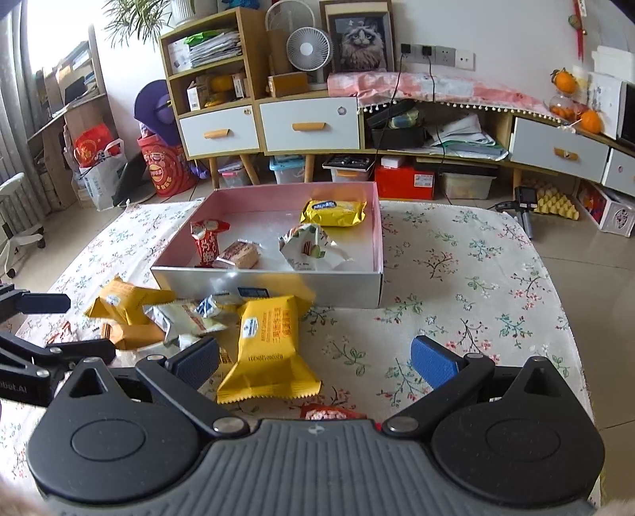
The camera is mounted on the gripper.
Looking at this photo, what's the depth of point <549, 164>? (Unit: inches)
30.3
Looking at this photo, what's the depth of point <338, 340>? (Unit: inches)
10.3
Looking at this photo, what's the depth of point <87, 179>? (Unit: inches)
50.9
